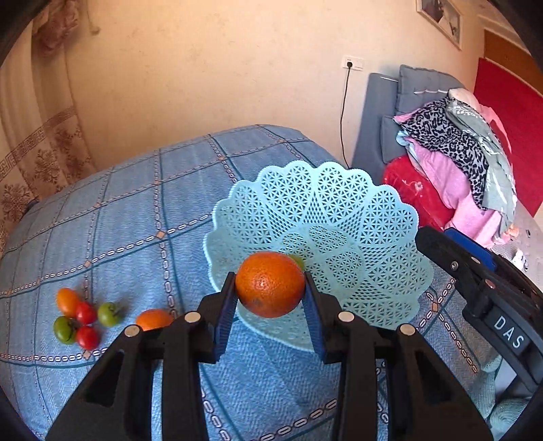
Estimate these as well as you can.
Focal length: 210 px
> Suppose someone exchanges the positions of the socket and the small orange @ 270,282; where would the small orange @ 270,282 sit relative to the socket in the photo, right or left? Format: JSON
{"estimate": "right"}
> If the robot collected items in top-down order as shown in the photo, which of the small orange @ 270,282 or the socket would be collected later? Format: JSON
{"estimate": "the small orange"}
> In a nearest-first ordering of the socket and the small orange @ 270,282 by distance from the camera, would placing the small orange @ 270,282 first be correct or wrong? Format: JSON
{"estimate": "correct"}
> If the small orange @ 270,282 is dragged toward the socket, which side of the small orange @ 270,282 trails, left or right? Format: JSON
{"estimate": "left"}
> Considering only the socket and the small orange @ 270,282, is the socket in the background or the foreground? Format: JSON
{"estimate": "the background"}
